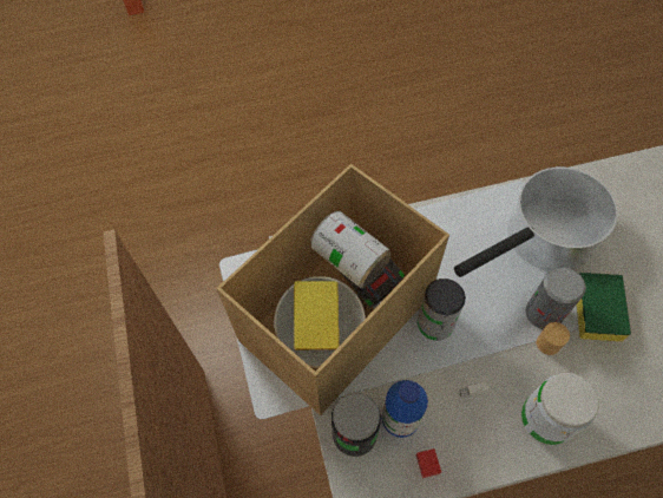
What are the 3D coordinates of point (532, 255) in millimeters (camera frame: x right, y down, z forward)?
(366, 12, 1147)

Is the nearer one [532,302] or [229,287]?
[229,287]

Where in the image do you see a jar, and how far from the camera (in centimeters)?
(559,408), 92.1 centimeters

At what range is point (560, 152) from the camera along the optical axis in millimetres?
2133

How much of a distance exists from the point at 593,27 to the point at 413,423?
2029 millimetres

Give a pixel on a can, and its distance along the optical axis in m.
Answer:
(440,308), 0.999 m

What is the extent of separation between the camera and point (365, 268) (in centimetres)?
93.6

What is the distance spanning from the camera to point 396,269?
1043 mm

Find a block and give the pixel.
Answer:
(428, 463)

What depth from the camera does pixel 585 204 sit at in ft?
3.949

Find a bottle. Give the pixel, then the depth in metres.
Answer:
(404, 408), 0.911 metres

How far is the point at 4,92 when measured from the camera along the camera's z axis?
2314 mm

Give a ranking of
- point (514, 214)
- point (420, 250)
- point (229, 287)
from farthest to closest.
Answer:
point (514, 214) → point (420, 250) → point (229, 287)

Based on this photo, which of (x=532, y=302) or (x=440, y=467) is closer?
(x=440, y=467)

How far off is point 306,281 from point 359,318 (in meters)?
0.107

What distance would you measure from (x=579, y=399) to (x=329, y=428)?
1.289 ft

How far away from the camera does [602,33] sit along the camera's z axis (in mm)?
2397

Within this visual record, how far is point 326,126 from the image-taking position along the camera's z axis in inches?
86.86

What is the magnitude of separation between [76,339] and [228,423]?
53.7cm

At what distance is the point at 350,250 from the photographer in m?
0.945

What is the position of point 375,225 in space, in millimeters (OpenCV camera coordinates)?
(77, -40, 1100)
